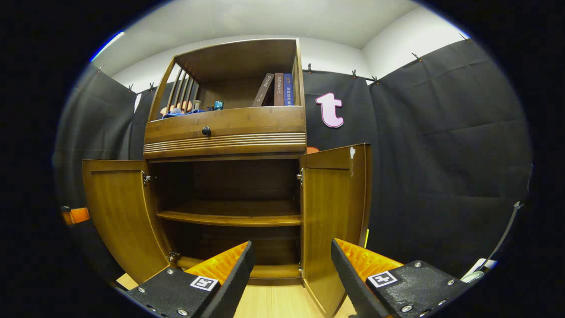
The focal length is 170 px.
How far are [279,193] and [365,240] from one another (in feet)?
2.292

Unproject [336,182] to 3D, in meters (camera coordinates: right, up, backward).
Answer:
(0.089, -0.044, -0.253)

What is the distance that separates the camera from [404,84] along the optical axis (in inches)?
32.32

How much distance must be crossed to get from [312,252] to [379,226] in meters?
0.977

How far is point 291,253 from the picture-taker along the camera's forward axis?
654mm

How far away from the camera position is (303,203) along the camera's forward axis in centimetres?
45.5

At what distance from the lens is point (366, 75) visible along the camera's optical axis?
47.59 inches

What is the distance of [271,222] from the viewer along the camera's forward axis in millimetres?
468

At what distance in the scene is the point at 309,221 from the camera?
409 mm

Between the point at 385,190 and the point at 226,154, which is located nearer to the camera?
the point at 226,154

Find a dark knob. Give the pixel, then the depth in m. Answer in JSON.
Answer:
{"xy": [205, 131], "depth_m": 0.427}

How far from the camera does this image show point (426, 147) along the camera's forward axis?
68.5 centimetres

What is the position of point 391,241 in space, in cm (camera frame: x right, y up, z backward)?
(79.6, -67.8, -83.1)

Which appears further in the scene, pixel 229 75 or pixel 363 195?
pixel 229 75

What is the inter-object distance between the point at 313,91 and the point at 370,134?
22.79 inches

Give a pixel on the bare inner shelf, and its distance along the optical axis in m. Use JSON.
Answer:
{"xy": [233, 216], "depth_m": 0.524}

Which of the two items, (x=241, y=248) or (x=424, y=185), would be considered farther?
(x=424, y=185)

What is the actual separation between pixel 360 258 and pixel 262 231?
866mm

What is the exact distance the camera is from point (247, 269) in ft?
0.347
